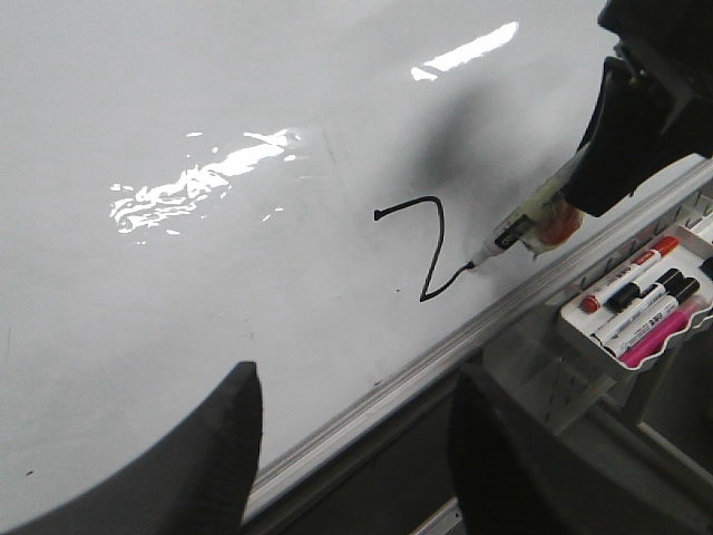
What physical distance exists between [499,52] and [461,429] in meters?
0.309

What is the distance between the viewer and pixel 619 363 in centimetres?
49.5

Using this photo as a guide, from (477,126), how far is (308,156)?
4.70 inches

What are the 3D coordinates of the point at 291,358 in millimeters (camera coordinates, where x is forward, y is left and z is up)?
(307, 37, -63)

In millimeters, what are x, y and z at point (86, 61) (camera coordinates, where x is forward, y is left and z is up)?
(255, 125, 84)

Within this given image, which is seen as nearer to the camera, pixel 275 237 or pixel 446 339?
pixel 275 237

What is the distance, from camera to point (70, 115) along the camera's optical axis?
253 mm

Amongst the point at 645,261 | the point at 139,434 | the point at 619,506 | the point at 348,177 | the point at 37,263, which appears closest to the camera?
the point at 619,506

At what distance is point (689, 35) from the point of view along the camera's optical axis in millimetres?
221

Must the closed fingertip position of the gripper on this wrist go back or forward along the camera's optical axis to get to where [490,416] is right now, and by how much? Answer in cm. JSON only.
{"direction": "back", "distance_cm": 2.7}

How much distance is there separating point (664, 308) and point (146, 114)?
501 mm

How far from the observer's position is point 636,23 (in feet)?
0.773

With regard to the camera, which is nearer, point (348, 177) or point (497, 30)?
point (348, 177)

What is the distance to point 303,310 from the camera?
309 millimetres

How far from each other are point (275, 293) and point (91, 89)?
133 mm

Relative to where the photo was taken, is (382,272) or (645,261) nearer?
(382,272)

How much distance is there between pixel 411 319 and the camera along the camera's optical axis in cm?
34.3

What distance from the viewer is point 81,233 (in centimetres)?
25.6

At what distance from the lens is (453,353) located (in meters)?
0.353

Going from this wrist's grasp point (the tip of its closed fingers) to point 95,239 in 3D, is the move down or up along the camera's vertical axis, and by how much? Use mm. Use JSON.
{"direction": "up", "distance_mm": 36}

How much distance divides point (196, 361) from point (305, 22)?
19.0 centimetres

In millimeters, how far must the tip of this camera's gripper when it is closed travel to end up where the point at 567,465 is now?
49

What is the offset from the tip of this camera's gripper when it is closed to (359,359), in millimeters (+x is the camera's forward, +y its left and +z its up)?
(211, -1, -35)

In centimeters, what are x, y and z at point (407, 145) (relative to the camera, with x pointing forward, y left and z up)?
(33.4, -3.0, 6.1)

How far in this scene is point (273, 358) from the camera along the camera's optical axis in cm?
30.2

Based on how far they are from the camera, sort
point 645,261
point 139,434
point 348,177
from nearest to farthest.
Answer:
1. point 139,434
2. point 348,177
3. point 645,261

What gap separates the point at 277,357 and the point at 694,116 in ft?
0.738
